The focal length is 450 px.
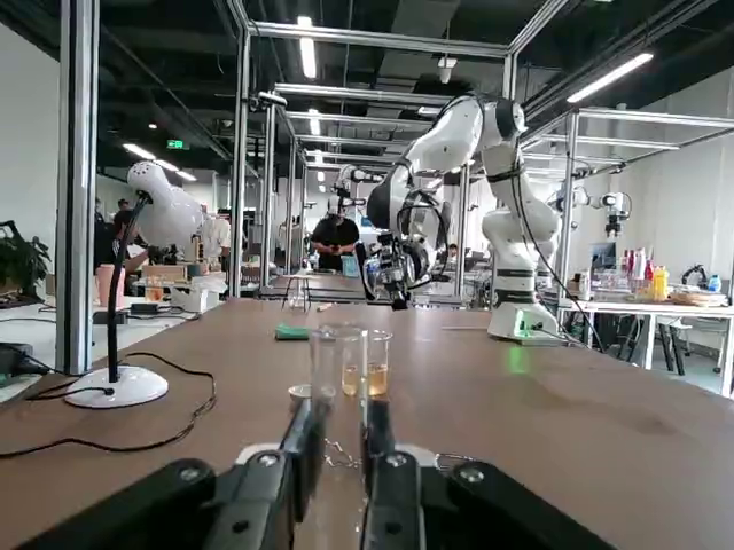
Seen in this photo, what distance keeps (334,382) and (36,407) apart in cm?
66.5

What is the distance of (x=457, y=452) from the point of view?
0.54m

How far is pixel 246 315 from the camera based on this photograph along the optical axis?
60.33 inches

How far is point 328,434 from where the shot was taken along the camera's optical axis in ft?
0.44

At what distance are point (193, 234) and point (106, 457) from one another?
0.40 m

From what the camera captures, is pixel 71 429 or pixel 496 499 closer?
pixel 496 499

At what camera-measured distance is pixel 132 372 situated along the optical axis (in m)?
0.70

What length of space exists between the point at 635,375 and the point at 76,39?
1.22 metres

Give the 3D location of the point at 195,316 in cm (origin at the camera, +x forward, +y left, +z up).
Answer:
(145.0, 56.6, -11.6)

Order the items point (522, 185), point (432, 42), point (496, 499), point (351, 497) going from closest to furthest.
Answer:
point (496, 499) → point (351, 497) → point (522, 185) → point (432, 42)

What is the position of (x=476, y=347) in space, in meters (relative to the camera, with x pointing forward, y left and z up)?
(1.166, -0.282, -0.174)

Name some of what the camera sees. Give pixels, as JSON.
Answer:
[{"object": "clear test tube", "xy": [342, 482]}]

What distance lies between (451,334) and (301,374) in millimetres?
642

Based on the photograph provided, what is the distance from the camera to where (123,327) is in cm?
125.9

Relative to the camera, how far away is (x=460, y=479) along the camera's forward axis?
0.332ft

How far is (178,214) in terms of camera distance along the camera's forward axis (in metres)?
0.73

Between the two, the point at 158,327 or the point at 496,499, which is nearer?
the point at 496,499

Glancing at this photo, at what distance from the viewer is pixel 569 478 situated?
48.8 centimetres
